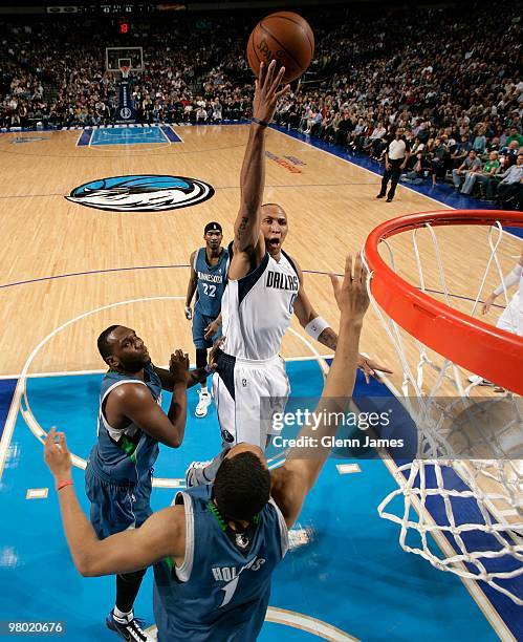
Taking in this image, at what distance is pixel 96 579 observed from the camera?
309 cm

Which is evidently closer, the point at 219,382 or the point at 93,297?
the point at 219,382

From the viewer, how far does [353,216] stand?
10.0m

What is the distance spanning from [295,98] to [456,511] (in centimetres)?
2473

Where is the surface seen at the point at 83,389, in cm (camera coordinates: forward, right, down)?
(480, -161, 62)

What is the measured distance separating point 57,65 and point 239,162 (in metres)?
20.2

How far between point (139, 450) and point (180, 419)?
0.24 meters

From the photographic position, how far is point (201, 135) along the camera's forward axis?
1961 cm

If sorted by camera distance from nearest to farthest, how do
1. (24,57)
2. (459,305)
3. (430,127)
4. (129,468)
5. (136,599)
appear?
(129,468), (136,599), (459,305), (430,127), (24,57)

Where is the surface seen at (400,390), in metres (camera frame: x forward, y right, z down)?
(4.89, 1.28, 0.64)

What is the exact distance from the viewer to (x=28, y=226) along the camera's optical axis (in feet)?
30.9

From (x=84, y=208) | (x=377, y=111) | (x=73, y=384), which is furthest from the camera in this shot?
(x=377, y=111)

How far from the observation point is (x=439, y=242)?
8.75 metres

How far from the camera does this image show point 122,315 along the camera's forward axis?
239 inches

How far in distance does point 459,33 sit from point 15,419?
88.8 feet

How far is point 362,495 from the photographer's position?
369 cm

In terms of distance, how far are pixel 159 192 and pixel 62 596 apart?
31.4 ft

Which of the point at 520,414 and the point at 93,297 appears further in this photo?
the point at 93,297

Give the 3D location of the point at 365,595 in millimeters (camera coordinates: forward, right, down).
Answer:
(2996, 585, 1545)

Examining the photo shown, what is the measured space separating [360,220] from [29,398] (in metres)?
6.87

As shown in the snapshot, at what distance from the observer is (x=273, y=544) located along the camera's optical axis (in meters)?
1.53

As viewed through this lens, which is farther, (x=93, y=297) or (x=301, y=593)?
(x=93, y=297)

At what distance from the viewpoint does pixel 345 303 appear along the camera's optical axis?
175cm
